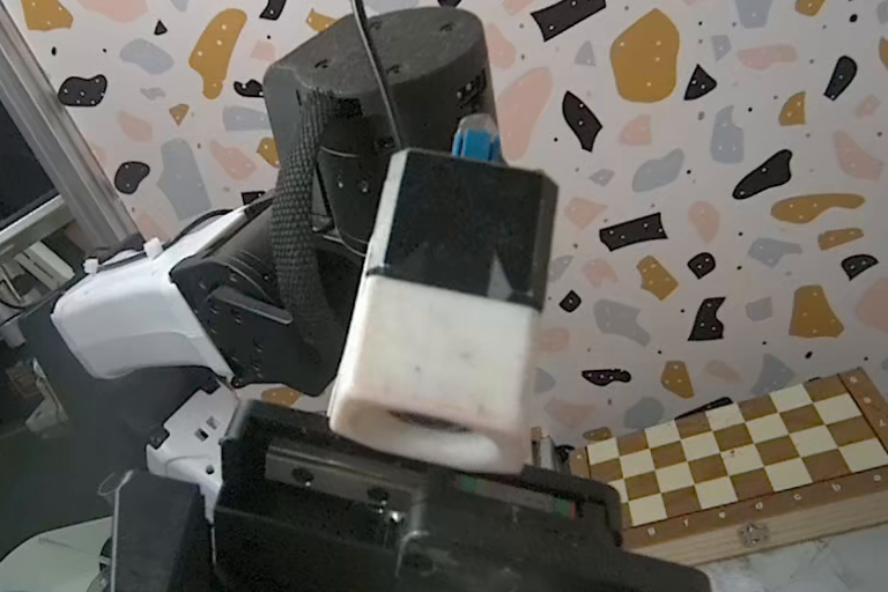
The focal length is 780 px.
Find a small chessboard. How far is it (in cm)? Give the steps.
Location: (793, 465)
Endpoints: (745, 401), (778, 544)
Span in the image = √((778 - 745)² + (544 - 401)²) = 147 px
Actual span ≈ 11.4 cm
Distance from the camera = focal length · actual span / span in the image = 780 · 11.4 / 147 = 60.5 cm
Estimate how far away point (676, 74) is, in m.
0.610
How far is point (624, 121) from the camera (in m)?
0.631
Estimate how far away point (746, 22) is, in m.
0.586
